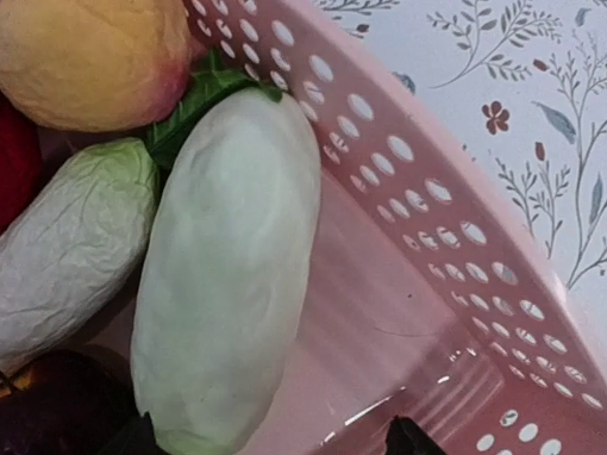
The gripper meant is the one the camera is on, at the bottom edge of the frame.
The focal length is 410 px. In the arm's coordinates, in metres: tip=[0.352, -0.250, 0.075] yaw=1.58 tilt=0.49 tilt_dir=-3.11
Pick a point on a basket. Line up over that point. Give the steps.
Basket: pixel (438, 322)
Where the gripper would land: (273, 397)
Error right in the picture ≈ 0.072 m
Error up in the picture ≈ 0.015 m
Picture right, in the arm's axes = (cos(yaw), sin(yaw)) = (cos(1.58), sin(1.58)) = (-0.009, 1.000)
Picture up, in the arm's axes = (-sin(yaw), cos(yaw)) = (-1.000, -0.009)
Move = error right × picture right + error up × picture up = 0.072 × (-0.009, 1.000) + 0.015 × (-1.000, -0.009) = (-0.016, 0.072) m
Goal = tip + move = (0.352, -0.250) + (-0.016, 0.072) = (0.336, -0.178) m
Distance to move = √((-0.016)² + 0.072²) = 0.074 m
Already lined up (within 0.02 m)? 0.074 ≥ 0.02, so no
